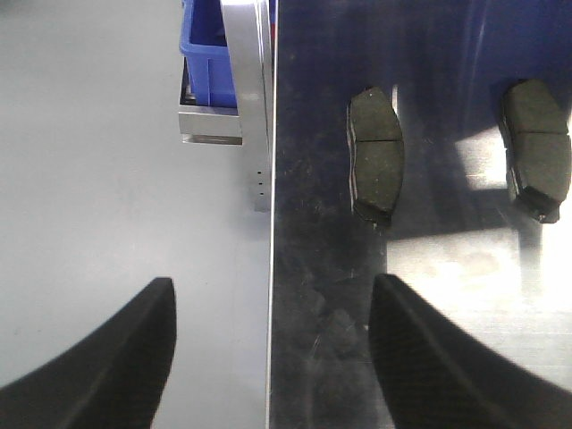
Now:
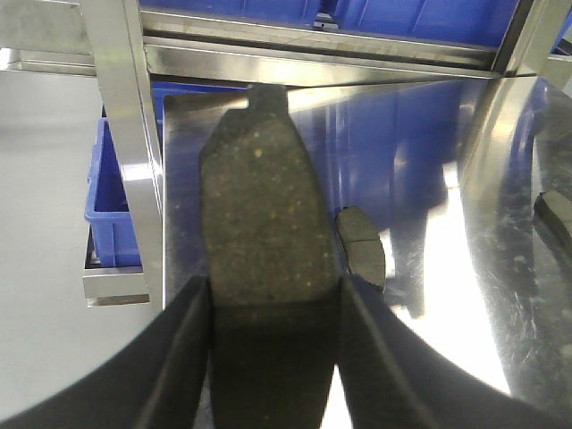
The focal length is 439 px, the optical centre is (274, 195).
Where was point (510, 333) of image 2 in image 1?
out of view
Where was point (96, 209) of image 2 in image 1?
[191, 41]
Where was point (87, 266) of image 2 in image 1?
[182, 101]
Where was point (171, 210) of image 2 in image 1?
[284, 62]
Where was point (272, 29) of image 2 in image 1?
out of view
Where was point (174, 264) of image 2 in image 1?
[286, 134]
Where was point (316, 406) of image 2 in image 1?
moved
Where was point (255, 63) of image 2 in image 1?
out of view
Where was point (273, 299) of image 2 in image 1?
moved
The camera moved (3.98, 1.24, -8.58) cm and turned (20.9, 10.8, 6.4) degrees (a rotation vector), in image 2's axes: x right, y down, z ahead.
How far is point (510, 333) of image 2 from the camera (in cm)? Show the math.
Match in image 1: out of view, so can't triangulate
Depth by eye ≈ 35.7 cm
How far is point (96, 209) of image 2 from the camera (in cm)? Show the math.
Match in image 1: (191, 41)
Lens distortion: small
Corrected for the turn = (191, 41) rotated by (-20.9, -10.8, -6.4) degrees = (99, 218)
Parallax in y = 218 - 209 = 9 px, too small to triangulate
Depth by eye ≈ 84.8 cm
